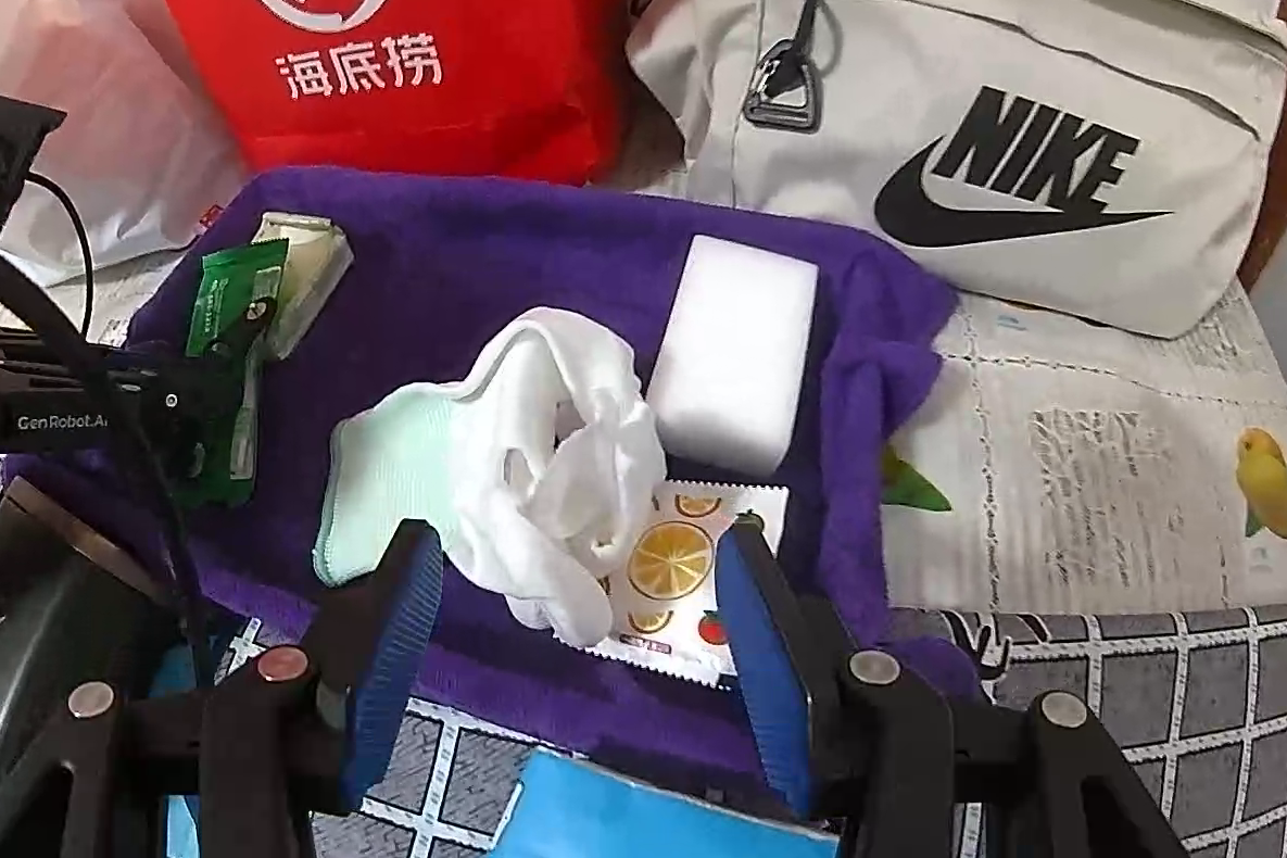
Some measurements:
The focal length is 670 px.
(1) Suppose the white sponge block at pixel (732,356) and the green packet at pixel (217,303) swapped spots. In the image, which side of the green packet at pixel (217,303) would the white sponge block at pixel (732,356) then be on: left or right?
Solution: left
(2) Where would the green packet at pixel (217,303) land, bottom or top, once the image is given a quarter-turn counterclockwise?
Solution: bottom
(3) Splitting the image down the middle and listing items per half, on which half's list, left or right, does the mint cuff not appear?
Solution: right
